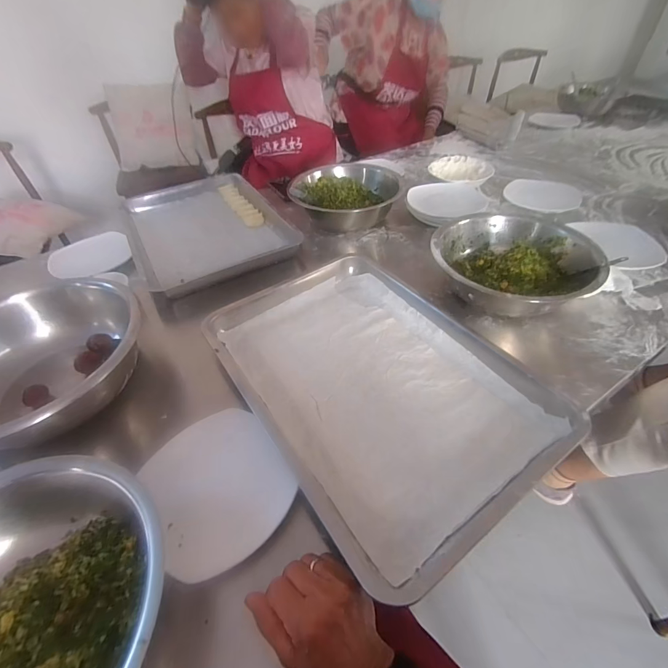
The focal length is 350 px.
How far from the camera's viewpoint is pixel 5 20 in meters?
1.479

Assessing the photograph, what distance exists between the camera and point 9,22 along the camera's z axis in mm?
1489

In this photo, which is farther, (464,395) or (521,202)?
(521,202)

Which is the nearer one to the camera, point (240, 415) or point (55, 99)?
point (240, 415)

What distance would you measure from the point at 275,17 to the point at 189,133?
98.7 cm

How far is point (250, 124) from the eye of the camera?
1332 millimetres

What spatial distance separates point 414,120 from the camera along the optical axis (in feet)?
5.833

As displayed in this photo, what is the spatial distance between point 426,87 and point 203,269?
4.904ft

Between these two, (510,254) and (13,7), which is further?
(13,7)

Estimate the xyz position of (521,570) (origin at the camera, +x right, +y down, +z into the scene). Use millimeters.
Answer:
(467, 587, 872)

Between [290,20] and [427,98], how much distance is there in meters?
0.930

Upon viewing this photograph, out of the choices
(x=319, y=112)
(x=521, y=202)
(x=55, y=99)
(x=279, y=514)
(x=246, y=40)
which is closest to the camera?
(x=279, y=514)

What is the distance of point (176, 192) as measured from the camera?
1017 mm

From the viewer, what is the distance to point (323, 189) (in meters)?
0.955

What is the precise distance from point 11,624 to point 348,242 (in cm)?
78.7

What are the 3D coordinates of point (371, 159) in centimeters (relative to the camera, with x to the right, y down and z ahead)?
(12.8, -60.4, 121.2)

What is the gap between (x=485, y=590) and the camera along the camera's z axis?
0.838m

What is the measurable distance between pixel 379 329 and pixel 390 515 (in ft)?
1.000

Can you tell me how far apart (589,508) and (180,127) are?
89.91 inches

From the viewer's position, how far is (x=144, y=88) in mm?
1661

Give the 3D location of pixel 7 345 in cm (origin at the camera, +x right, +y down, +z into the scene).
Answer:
(-52.4, 1.8, 56.4)

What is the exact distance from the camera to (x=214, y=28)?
1.198 metres

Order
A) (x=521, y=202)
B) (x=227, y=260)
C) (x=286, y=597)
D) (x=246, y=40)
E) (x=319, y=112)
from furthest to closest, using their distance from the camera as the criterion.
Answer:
(x=319, y=112) → (x=246, y=40) → (x=521, y=202) → (x=227, y=260) → (x=286, y=597)
